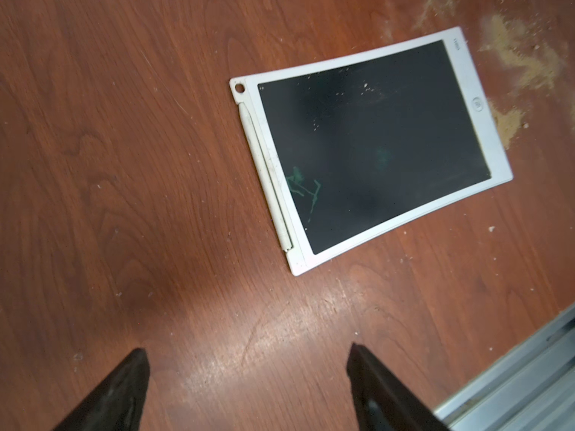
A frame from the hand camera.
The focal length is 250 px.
**Question:** After mirroring the image top-to-bottom, which would appear higher, the round button at column 478, row 104 or the docked stylus at column 264, row 175?
**Answer:** The docked stylus.

**Question:** To wedge a folded napkin into the gap between the docked stylus at column 264, row 175 and the round button at column 478, row 104, which side of the docked stylus at column 264, row 175 should it go against, from the camera's view: right or left?
**Answer:** Right.

**Question:** Suppose the round button at column 478, row 104 and the faint green scribble at column 298, row 188 switched positions. On which side of the round button at column 478, row 104 would the faint green scribble at column 298, row 188 then be, left or right?
**Answer:** Right.

